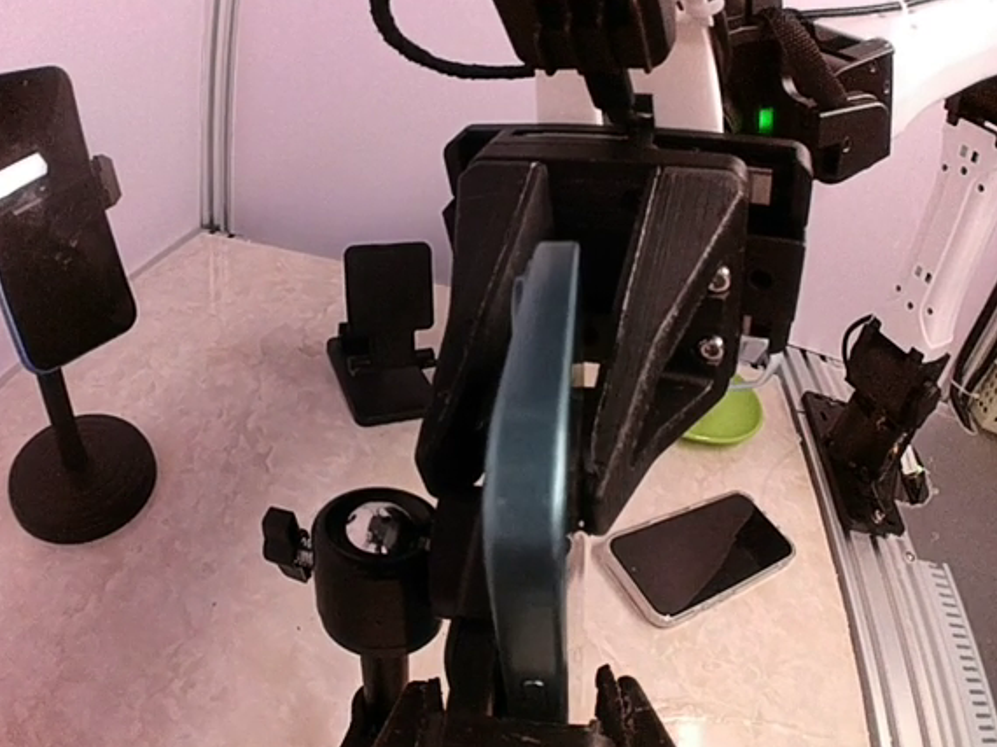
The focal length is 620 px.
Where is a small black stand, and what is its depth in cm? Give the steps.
Position in the image: (376, 359)
Edges: (377, 246), (383, 424)
Apparent size = sqrt((383 - 377)**2 + (424 - 246)**2) = 178 px
Actual size ~ 13.5 cm
Distance from the camera = focal length * actual size / apparent size = 620 * 13.5 / 178 = 47.0 cm
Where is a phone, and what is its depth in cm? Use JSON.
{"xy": [683, 564], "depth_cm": 40.0}
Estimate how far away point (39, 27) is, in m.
0.340
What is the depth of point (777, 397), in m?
0.618
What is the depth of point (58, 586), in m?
0.290
